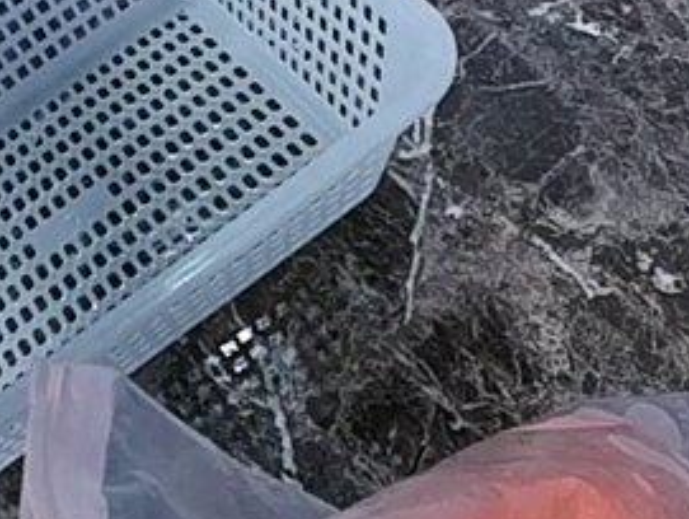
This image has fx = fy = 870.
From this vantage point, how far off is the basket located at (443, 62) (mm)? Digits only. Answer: 339
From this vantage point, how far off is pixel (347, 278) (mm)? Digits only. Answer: 418
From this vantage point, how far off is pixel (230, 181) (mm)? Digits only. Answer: 445
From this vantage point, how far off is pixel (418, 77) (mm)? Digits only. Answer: 339
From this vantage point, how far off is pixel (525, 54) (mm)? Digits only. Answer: 467
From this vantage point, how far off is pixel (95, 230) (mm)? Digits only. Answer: 442
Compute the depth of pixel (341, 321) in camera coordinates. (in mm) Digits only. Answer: 409
